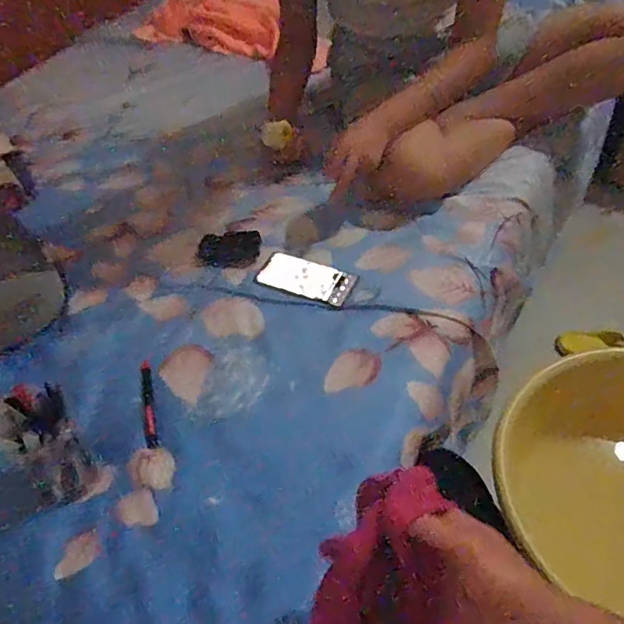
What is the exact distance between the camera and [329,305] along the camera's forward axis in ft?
2.622

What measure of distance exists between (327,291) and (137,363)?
30.4cm

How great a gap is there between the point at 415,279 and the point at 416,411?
22.8 cm

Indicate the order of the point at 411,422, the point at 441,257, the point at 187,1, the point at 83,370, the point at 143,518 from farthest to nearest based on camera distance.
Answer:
the point at 187,1
the point at 441,257
the point at 83,370
the point at 411,422
the point at 143,518

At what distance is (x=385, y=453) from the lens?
0.644 metres

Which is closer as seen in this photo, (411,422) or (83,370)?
(411,422)

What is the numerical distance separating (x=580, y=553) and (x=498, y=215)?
20.98 inches

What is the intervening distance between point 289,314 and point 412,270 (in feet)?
0.675

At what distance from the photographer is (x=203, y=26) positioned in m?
1.506

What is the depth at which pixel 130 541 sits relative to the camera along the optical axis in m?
0.573

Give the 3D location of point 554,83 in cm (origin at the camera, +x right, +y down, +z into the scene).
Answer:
(46.5, -43.8, 100.1)

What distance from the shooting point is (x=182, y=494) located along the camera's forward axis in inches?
24.10

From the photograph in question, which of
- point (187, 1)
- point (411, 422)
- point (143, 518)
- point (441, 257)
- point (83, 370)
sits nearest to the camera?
point (143, 518)

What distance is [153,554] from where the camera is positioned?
22.23 inches

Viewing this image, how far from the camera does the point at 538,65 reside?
1.001 m

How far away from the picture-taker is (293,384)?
0.709 m

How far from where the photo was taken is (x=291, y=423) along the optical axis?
67.7cm

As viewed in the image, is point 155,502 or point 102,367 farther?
point 102,367

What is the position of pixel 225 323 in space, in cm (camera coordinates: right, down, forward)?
(-13.2, 1.7, 80.0)

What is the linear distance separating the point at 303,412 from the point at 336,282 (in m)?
0.234

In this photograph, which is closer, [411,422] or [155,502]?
[155,502]

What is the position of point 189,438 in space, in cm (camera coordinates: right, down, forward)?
(-15.5, 16.0, 65.8)

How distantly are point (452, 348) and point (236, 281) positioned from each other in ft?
1.176
